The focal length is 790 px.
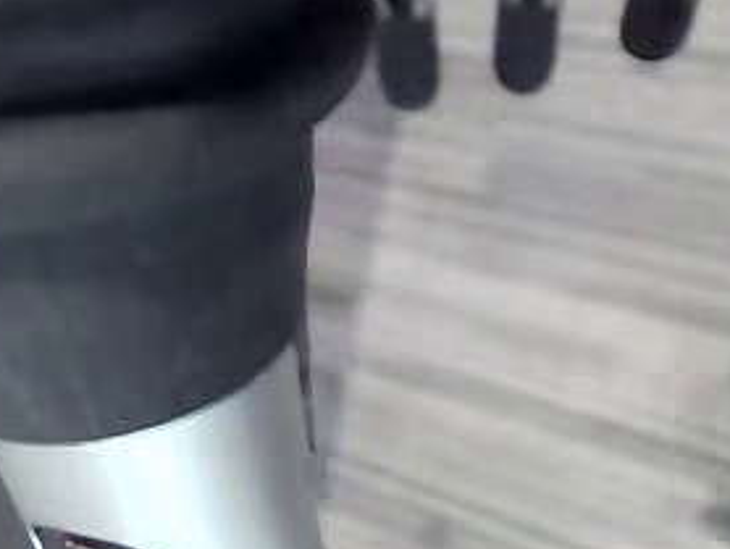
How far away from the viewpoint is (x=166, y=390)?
71mm

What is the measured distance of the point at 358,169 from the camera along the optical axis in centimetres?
75.3

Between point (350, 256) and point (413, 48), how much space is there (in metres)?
0.595

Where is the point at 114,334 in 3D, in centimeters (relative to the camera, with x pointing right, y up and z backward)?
(-1.9, -0.5, -6.7)

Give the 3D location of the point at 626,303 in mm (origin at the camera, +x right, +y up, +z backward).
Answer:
(206, -24, -610)

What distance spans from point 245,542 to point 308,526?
0.40 inches

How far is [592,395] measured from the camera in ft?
2.075

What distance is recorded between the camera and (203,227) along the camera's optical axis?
0.066 meters

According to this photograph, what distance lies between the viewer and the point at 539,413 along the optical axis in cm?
66.1

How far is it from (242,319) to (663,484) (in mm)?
602

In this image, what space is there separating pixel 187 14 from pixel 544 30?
14.5 centimetres

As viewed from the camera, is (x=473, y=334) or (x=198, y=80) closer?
(x=198, y=80)

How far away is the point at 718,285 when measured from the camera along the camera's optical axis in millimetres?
564

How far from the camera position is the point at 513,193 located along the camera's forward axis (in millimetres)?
663

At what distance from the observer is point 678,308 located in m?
0.584

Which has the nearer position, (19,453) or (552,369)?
(19,453)

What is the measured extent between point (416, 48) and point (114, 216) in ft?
0.398

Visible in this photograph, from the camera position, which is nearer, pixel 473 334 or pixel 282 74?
pixel 282 74

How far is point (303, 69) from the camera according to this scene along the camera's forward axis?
0.066 metres

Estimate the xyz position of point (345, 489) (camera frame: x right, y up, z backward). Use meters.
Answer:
(-0.015, -0.200, -0.777)
